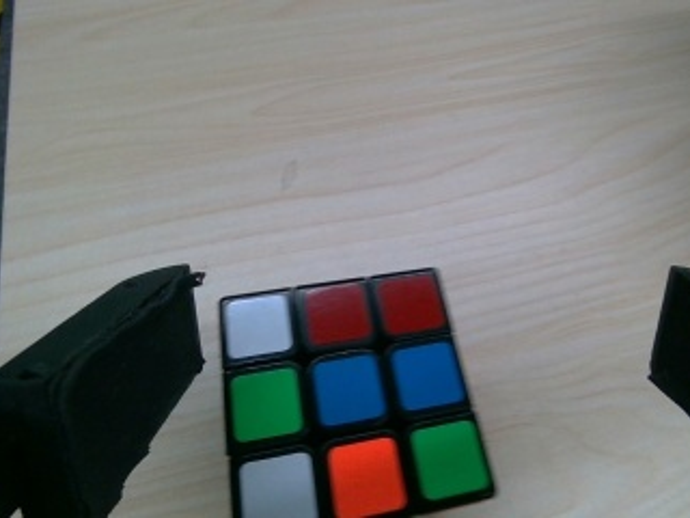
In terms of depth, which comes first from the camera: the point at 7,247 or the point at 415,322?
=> The point at 415,322
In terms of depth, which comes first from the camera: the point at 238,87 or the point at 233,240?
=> The point at 233,240
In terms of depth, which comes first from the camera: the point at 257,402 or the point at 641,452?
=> The point at 257,402
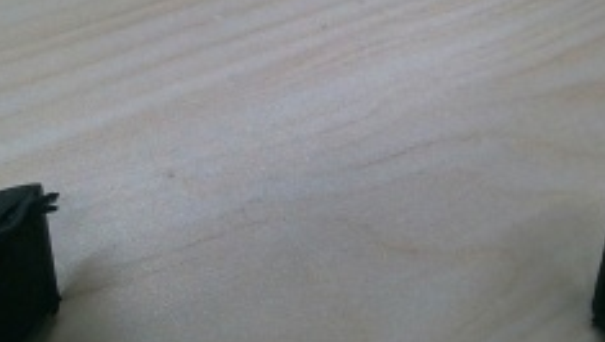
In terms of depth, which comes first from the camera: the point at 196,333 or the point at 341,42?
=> The point at 196,333
